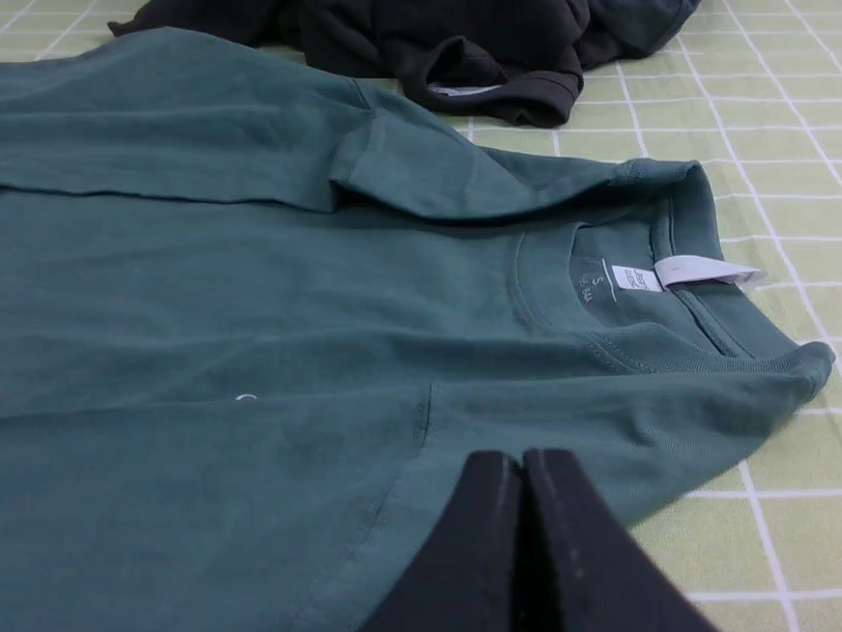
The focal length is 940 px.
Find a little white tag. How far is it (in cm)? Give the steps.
Pixel: (685, 267)
Opposite edges: (654, 269), (765, 276)
Apparent span = √((765 − 654)² + (276 − 269)²) = 111 px
Actual span ≈ 4.9 cm
Distance = focal length × actual span / apparent span = 940 × 4.9 / 111 = 41.5 cm
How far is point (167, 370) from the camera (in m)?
0.364
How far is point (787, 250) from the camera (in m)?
0.445
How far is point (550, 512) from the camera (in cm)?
9.6
